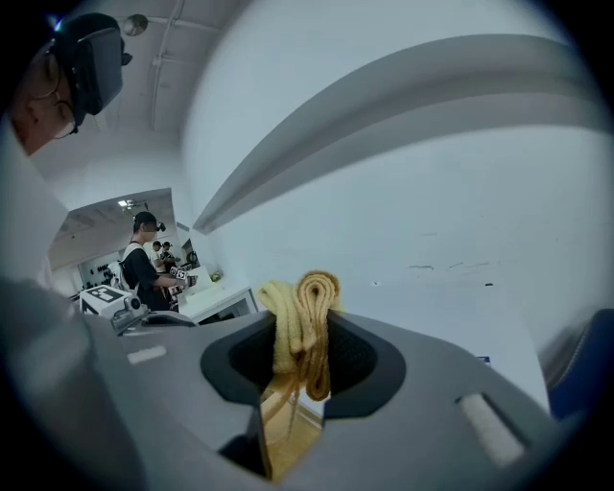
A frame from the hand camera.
- what is distance of the cloth near (305, 311) to the camera
- About 3.4 inches
- Give me the difference in range between point (208, 263) and point (283, 121), the first being farther.
- About 60.4 inches
- i need the depth for point (402, 136)
- About 12.0 inches
